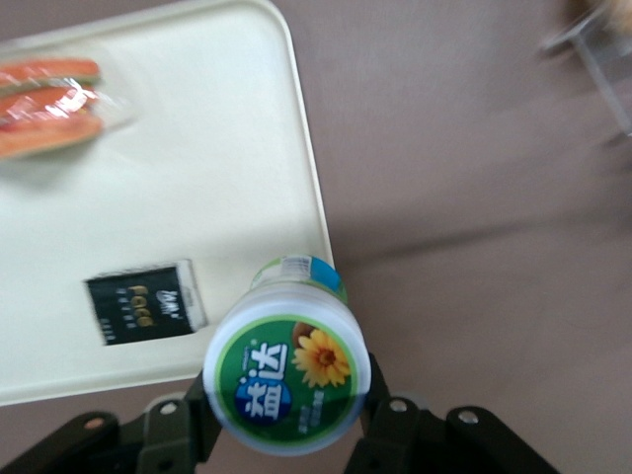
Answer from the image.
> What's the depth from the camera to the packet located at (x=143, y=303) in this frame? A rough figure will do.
11in.
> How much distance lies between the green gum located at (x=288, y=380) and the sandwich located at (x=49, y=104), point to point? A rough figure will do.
10in.
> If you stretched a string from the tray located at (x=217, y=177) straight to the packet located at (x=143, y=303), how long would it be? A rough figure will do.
4in.
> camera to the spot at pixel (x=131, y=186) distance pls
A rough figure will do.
11in.
